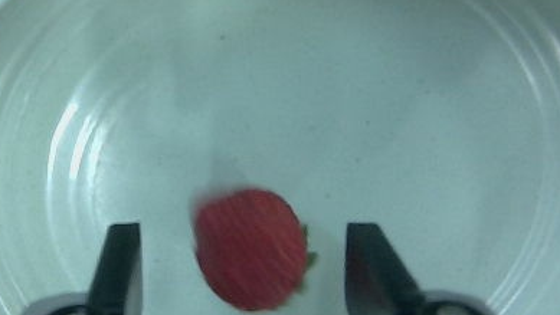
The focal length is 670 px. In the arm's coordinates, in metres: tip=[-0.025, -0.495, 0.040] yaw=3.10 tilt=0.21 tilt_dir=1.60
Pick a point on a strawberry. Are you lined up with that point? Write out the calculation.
Strawberry: pixel (251, 238)
Going straight down, the gripper lands at: (238, 183)
Offset right in the image ~ 0.004 m
Offset up in the image ~ -0.016 m
Image right, in the arm's axes = (cos(yaw), sin(yaw)) = (cos(3.10), sin(3.10)) = (-0.999, 0.042)
Image up, in the arm's axes = (-sin(yaw), cos(yaw)) = (-0.042, -0.999)
Move = offset right * image right + offset up * image up = 0.004 * (-0.999, 0.042) + (-0.016) * (-0.042, -0.999) = (-0.003, 0.016) m
Target = tip + move = (-0.025, -0.495) + (-0.003, 0.016) = (-0.028, -0.479) m
Length of the move = sqrt((-0.003)**2 + 0.016**2) = 0.016 m
Lined up (within 0.02 m)? 0.016 < 0.02, so yes
